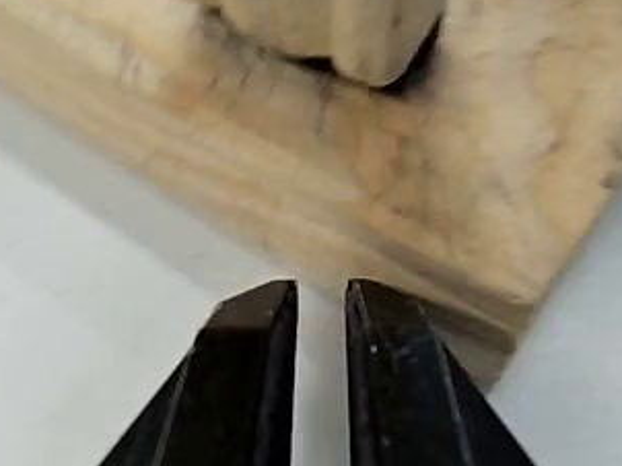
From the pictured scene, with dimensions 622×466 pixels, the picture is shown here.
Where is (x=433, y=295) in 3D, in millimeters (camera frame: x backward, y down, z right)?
(-87, 9, 17)

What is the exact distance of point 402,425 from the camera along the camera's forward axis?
6.2cm

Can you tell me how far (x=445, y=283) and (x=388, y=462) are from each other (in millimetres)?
31

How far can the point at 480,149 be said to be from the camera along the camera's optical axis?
3.55 inches

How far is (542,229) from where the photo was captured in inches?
3.24

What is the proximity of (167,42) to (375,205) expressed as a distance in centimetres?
4.8

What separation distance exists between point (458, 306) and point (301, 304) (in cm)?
3.4

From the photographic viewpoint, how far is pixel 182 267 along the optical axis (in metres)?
0.120

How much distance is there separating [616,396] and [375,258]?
4.7cm

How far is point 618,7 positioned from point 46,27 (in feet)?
0.318

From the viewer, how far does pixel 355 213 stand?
0.287ft

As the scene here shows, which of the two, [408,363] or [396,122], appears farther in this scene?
[396,122]

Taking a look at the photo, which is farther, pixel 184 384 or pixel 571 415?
pixel 571 415

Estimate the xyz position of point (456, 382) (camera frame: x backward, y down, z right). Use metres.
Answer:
(-0.067, 0.016, 0.016)

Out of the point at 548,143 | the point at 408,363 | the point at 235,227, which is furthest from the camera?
the point at 235,227

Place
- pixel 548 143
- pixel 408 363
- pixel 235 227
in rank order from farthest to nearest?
1. pixel 235 227
2. pixel 548 143
3. pixel 408 363

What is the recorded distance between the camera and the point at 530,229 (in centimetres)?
8.2

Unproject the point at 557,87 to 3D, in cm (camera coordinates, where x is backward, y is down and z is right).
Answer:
(-9.5, -2.2, 3.7)

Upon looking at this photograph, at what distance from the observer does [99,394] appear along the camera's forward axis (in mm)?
108

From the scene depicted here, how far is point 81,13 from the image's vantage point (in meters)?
0.114

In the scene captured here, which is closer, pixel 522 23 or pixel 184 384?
pixel 184 384

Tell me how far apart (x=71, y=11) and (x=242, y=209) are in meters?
0.046

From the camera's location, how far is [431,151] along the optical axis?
0.298 ft
